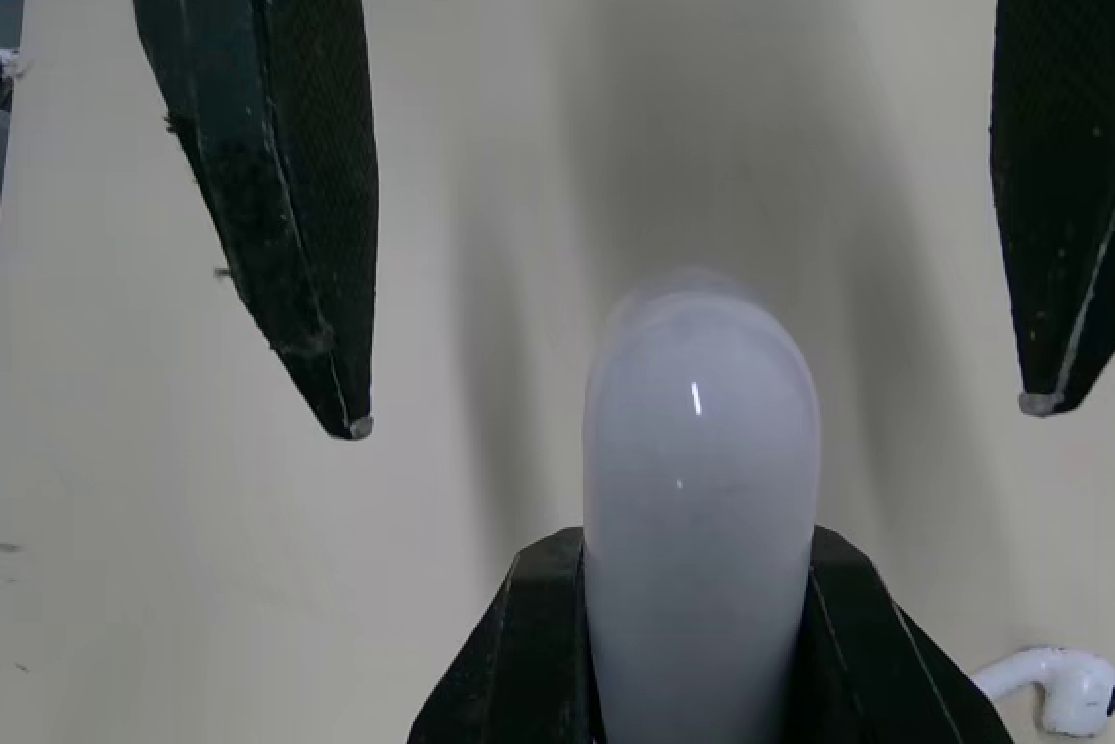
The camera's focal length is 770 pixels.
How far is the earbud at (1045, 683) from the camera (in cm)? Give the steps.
Real size ≈ 1.6 cm
Opposite edges: (1038, 723), (1052, 646)
Apparent size = √((1052 − 1038)² + (723 − 646)²) = 78 px
Depth = focal length × real size ÷ apparent size = 770 × 1.6 ÷ 78 = 15.8 cm
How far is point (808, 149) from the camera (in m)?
0.183
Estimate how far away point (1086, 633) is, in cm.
16.0
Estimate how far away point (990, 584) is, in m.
0.161
